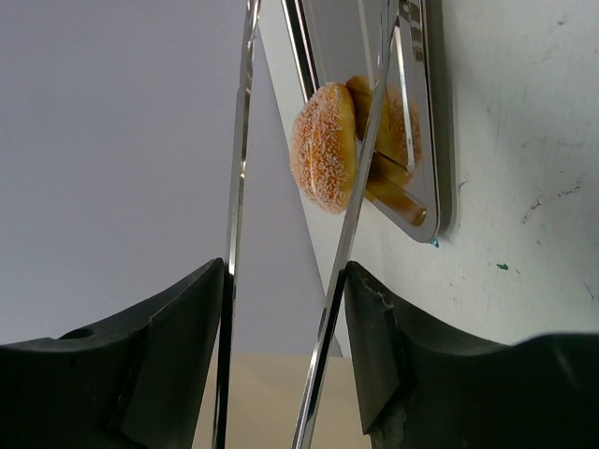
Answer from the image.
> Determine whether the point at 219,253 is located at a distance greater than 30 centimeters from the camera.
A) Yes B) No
A) Yes
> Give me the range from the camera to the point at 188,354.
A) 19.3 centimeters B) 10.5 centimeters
B) 10.5 centimeters
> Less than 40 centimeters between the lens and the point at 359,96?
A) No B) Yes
B) Yes
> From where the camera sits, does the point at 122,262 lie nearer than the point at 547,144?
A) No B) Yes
A) No
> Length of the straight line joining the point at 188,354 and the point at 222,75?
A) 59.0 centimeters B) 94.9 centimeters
A) 59.0 centimeters
